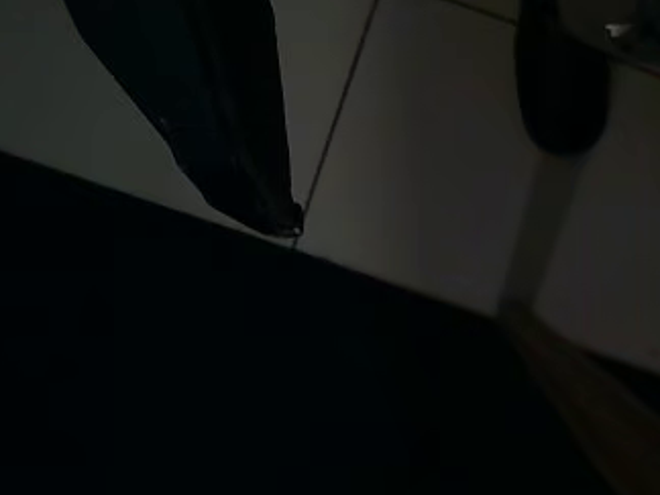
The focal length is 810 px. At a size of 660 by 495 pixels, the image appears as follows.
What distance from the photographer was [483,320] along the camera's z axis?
2.153 feet

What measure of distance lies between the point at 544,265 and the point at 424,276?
10.2cm

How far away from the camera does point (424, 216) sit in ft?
2.22

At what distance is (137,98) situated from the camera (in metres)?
0.09

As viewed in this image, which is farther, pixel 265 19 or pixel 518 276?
pixel 518 276

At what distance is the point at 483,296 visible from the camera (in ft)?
2.20

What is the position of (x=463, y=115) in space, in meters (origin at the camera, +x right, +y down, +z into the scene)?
(0.111, -0.109, 0.666)

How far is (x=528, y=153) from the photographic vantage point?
65.7 cm

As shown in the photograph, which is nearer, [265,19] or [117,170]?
[265,19]

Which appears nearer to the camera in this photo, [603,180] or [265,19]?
[265,19]

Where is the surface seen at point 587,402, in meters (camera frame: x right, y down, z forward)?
(0.151, 0.091, 0.453)

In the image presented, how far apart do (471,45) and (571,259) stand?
0.19 meters

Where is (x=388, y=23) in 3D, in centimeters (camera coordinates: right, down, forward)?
(4.9, -18.1, 67.1)

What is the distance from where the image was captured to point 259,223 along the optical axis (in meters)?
0.11

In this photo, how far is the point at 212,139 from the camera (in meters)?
0.09

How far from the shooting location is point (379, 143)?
0.68m

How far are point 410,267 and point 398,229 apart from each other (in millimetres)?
34

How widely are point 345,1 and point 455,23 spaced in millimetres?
91

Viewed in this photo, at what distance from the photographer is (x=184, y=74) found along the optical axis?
0.273 feet

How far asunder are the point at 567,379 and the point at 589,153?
233mm
